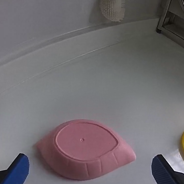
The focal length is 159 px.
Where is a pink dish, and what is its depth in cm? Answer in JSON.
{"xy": [85, 149], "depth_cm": 13.5}
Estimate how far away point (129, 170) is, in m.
0.149
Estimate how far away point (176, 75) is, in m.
0.251
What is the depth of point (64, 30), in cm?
20.2
